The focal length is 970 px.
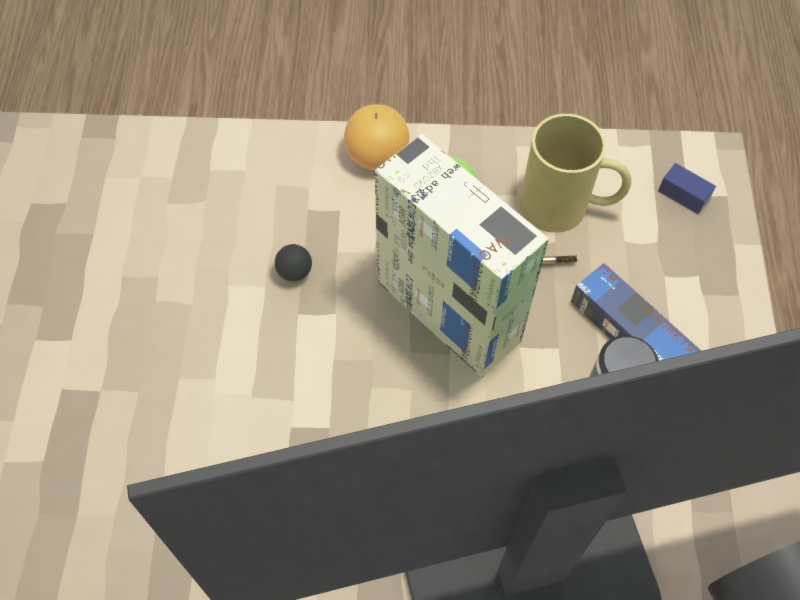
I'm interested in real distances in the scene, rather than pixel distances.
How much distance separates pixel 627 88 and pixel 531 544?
72.15 inches

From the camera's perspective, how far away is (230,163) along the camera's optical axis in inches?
43.69

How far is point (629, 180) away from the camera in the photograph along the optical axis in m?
1.008

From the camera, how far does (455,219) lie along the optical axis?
0.833m

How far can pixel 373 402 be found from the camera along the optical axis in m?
0.971

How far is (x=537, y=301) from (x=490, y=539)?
32.0 cm

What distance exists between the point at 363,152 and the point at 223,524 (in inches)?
22.51

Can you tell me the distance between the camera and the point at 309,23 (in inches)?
96.02

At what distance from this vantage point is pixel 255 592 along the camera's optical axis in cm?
74.0

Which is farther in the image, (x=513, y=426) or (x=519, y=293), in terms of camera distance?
(x=519, y=293)

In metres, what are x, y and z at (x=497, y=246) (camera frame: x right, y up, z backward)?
(0.083, 0.045, -0.820)

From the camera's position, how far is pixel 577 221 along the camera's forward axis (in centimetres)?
106.3

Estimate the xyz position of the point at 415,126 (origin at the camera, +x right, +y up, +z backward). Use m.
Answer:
(0.018, 0.204, -1.137)

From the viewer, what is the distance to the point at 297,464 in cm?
51.6

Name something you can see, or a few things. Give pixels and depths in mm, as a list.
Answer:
- box (455, 253): 841 mm
- ball (293, 262): 1005 mm

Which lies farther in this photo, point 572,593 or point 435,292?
point 435,292

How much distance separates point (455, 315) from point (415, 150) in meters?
0.167

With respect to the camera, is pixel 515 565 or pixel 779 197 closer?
pixel 515 565
